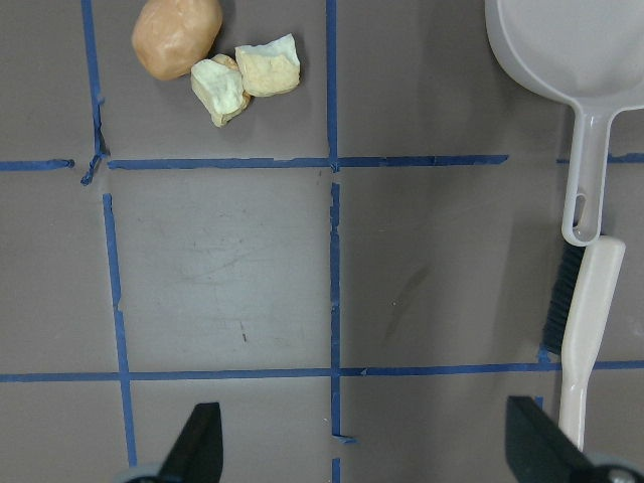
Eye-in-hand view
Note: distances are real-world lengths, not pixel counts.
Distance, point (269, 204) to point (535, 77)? 11.2 in
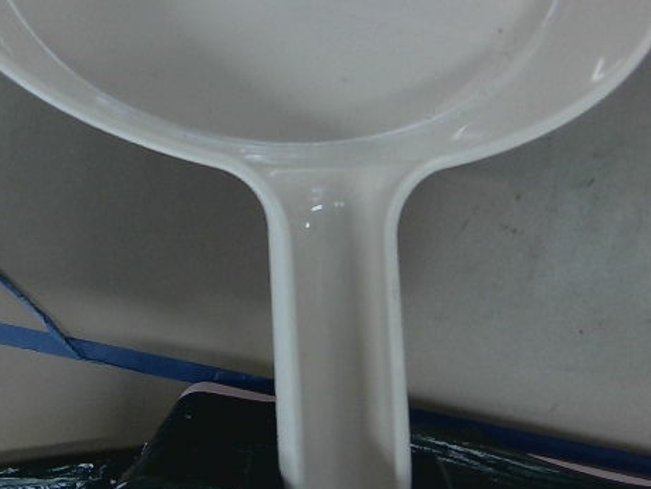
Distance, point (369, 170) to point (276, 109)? 2.5 in
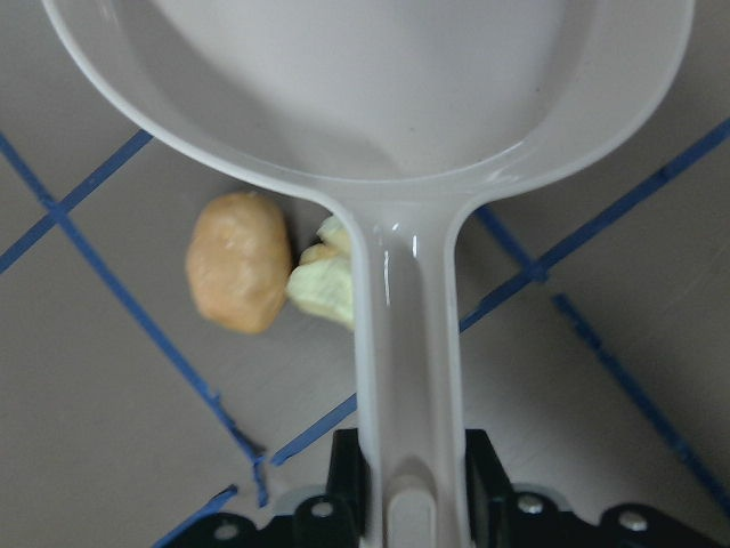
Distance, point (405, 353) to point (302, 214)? 9.0 in
